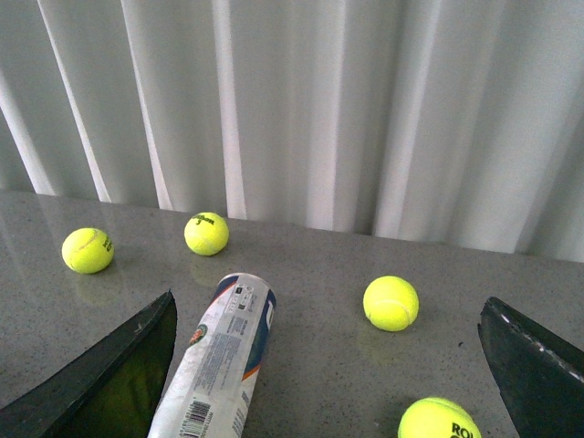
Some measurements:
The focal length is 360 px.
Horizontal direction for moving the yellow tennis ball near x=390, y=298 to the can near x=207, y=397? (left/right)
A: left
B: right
A
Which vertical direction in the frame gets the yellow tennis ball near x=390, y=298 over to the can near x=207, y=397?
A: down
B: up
A
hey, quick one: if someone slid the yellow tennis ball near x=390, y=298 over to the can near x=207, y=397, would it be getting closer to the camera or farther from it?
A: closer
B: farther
A
